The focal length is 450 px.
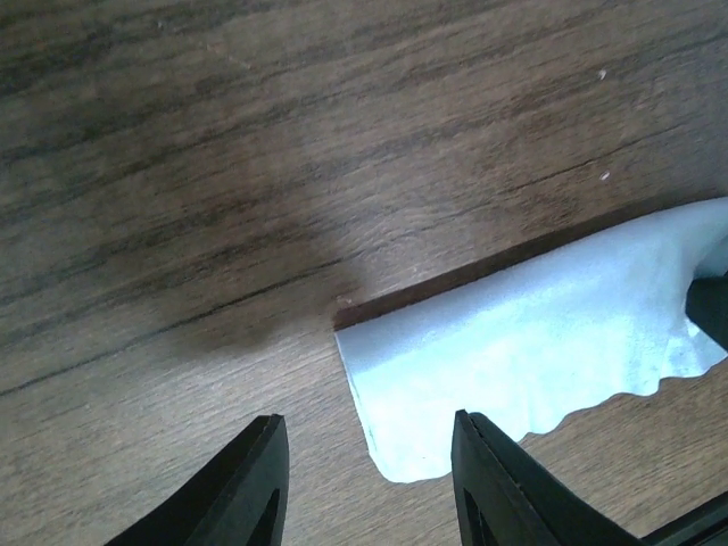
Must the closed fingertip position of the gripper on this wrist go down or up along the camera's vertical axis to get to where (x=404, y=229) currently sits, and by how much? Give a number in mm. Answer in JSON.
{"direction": "up", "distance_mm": 47}

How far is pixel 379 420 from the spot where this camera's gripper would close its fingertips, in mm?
39

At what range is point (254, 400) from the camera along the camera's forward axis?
0.397 feet

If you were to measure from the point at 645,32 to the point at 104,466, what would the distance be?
7.21 inches

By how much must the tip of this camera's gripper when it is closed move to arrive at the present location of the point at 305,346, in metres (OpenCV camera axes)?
(-0.018, -0.016, 0.025)

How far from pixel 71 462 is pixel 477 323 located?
0.113 m

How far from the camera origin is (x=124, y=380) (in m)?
0.109

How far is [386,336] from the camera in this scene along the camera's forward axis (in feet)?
0.407

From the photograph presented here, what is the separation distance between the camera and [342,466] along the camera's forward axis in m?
0.137

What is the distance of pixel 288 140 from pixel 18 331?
0.074 m

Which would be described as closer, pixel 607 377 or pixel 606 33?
pixel 606 33

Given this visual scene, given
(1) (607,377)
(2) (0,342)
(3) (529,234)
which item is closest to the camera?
(2) (0,342)

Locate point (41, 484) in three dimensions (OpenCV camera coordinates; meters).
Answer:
(-0.083, 0.053, 0.112)

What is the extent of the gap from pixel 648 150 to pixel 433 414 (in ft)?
0.335

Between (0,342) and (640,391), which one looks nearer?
(0,342)

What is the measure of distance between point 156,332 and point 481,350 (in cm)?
9.0

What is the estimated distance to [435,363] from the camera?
13.1 cm

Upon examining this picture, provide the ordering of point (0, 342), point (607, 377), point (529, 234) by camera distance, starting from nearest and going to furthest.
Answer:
point (0, 342) → point (529, 234) → point (607, 377)

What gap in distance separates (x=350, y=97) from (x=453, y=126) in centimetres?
2.7

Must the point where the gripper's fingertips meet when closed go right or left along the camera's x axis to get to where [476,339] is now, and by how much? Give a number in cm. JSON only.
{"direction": "right", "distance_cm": 3.1}

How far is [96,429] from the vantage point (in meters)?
0.111

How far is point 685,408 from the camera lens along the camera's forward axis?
176 millimetres

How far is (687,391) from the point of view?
0.173 meters

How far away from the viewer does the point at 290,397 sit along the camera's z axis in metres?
0.124

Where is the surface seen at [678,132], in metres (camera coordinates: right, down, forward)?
(0.092, -0.043, 0.131)

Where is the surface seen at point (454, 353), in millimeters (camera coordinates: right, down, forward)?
(25, 22, 131)
